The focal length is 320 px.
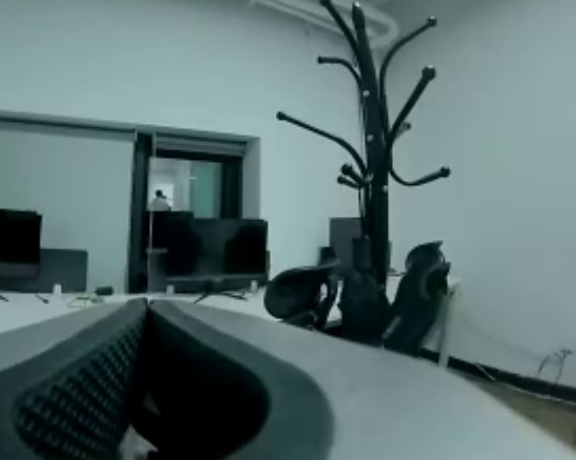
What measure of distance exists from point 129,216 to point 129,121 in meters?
0.634

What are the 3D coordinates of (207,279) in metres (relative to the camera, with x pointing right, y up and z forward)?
(-0.457, -0.306, 1.925)

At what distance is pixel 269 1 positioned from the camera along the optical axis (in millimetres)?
2075

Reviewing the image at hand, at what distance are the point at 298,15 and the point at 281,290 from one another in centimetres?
229.7

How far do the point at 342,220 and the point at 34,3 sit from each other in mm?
2665

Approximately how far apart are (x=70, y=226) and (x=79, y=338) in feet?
6.527

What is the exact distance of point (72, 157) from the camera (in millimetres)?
1596

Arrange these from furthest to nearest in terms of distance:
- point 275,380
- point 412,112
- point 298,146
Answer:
point 412,112 → point 298,146 → point 275,380

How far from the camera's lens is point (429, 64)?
8.816 feet

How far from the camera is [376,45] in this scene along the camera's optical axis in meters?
2.831

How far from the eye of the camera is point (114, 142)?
176.1cm

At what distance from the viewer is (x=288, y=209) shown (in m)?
2.507

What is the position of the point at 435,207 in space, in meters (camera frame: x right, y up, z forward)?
(1.241, 0.140, 2.850)

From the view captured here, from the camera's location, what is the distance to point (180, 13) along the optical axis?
185.1 cm

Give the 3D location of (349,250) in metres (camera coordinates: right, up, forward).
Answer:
(0.457, -0.152, 2.606)

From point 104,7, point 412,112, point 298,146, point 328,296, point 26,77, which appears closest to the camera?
point 328,296

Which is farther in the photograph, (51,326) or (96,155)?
(96,155)

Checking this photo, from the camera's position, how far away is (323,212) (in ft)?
9.011

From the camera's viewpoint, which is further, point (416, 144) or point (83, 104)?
point (416, 144)

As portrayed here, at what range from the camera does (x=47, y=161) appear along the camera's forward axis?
4.914 feet

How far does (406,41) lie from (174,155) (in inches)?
71.75

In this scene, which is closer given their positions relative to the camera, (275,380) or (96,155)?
(275,380)

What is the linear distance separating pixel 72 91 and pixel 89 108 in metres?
0.156
